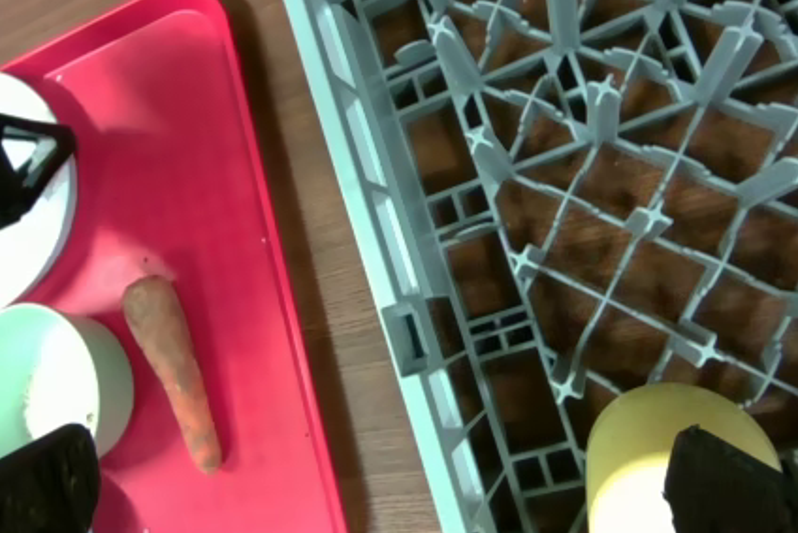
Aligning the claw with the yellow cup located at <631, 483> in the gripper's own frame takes 0.079 m to the right and 0.081 m down.
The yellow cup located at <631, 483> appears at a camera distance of 0.193 m.
